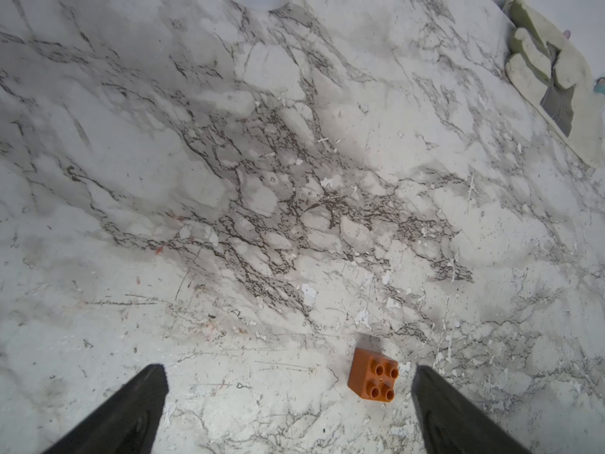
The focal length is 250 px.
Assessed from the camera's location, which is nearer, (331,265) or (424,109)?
(331,265)

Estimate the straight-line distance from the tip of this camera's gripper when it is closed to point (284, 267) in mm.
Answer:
108

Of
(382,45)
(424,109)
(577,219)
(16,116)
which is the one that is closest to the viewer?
(16,116)

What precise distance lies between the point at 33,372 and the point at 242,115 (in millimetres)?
196

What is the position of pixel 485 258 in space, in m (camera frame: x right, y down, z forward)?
(0.209, 0.035, 0.307)

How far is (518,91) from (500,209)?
15.2cm

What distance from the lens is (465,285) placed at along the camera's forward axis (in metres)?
0.290

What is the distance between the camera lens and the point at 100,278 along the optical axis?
146 mm

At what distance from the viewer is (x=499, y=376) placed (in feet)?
1.010

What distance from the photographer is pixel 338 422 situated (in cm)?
21.4

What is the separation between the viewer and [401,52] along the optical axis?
265 mm

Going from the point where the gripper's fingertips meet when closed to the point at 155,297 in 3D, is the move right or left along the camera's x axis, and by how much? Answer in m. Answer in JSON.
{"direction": "left", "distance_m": 0.089}

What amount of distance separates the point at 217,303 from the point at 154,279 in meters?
0.044

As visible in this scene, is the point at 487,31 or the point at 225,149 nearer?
the point at 225,149

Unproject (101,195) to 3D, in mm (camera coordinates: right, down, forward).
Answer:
(-124, -18, 149)

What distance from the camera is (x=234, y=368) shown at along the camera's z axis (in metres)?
0.179

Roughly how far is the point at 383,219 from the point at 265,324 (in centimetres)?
13.9

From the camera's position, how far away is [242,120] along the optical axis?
0.190 metres

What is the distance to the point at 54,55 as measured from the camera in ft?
0.465

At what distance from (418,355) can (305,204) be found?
0.180 m

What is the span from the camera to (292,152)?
207 millimetres

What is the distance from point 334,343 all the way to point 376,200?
0.125 meters

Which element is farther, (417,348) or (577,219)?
(577,219)

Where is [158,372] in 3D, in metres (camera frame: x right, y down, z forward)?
(-0.053, 0.050, 0.089)

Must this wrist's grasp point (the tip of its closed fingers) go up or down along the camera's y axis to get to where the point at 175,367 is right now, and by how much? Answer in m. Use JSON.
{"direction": "down", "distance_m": 0.035}

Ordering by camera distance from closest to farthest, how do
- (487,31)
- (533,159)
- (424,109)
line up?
1. (424,109)
2. (487,31)
3. (533,159)

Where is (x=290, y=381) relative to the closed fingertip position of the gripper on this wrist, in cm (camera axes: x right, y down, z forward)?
(-0.3, 6.1, 10.3)
